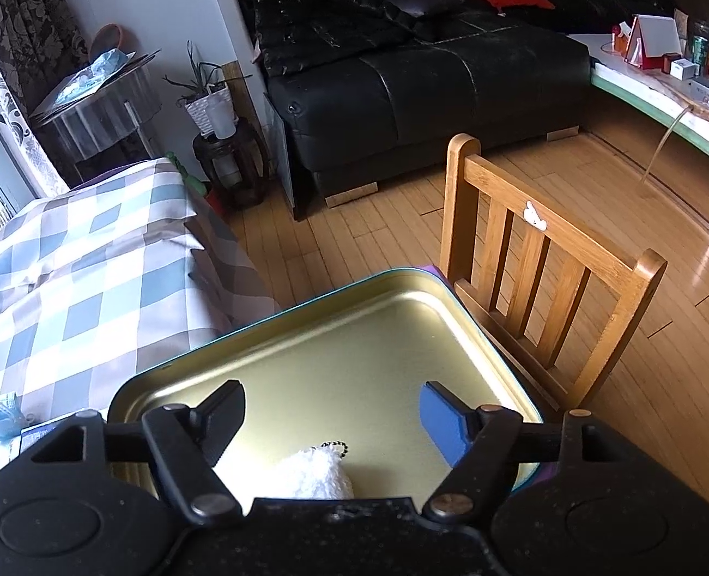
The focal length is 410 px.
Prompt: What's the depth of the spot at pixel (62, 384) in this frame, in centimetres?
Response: 36.4cm.

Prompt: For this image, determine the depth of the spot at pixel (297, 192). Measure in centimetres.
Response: 111.6cm.

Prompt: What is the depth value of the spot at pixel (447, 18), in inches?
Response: 48.1in.

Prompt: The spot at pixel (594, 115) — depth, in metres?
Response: 1.280m.

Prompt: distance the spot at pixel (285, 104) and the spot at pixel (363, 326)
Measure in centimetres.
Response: 80.1cm.

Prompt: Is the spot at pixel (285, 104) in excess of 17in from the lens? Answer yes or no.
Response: Yes.

